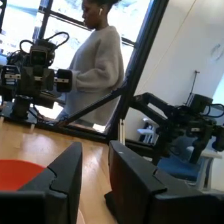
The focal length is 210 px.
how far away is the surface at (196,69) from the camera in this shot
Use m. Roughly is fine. 3.6
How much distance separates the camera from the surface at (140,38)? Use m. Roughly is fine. 0.8
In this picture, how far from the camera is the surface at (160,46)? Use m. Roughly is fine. 3.4
